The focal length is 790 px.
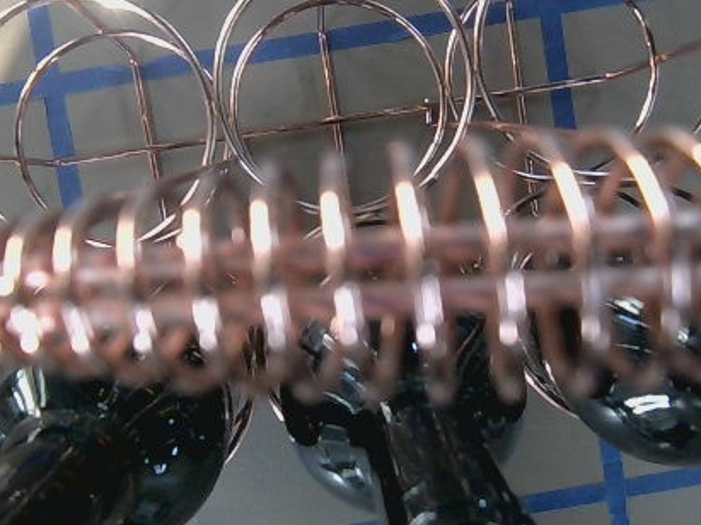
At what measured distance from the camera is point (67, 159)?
0.372 m

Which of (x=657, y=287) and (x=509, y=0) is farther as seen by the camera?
(x=509, y=0)

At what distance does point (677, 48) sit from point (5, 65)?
31.5 centimetres

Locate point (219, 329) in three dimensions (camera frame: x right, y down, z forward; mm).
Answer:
(-14, 7, 85)

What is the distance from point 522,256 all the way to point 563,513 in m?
0.309

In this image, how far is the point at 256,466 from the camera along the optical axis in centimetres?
38.5

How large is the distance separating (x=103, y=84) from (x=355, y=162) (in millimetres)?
123

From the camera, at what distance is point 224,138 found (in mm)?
370

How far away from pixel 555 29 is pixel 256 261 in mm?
328

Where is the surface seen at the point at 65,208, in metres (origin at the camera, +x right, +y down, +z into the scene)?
(-0.135, -0.025, 0.374)

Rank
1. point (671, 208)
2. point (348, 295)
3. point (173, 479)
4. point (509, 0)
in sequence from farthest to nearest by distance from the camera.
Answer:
point (509, 0) > point (173, 479) > point (671, 208) > point (348, 295)

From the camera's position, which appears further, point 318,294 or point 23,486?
point 23,486

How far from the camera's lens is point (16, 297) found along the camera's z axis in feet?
0.285

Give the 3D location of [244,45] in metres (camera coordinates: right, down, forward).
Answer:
(-0.049, -0.101, 0.371)

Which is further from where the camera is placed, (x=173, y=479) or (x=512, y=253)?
(x=173, y=479)

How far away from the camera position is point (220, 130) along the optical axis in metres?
0.370

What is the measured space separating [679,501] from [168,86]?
1.061ft

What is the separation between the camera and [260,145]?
374mm

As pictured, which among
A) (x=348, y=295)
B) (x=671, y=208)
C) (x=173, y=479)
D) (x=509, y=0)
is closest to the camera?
(x=348, y=295)

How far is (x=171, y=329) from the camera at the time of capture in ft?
0.267

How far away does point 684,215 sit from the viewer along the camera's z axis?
12.7 centimetres

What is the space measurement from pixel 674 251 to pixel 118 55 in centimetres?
30.6

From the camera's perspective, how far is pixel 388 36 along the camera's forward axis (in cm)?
37.2
